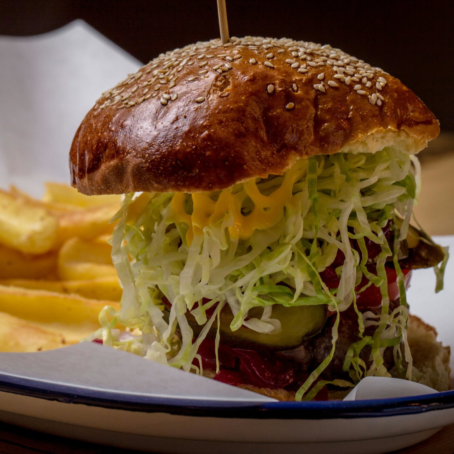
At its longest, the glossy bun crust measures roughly 9.6 centimeters.
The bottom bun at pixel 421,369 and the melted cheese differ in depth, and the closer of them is the melted cheese.
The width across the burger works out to 11.9 centimeters.
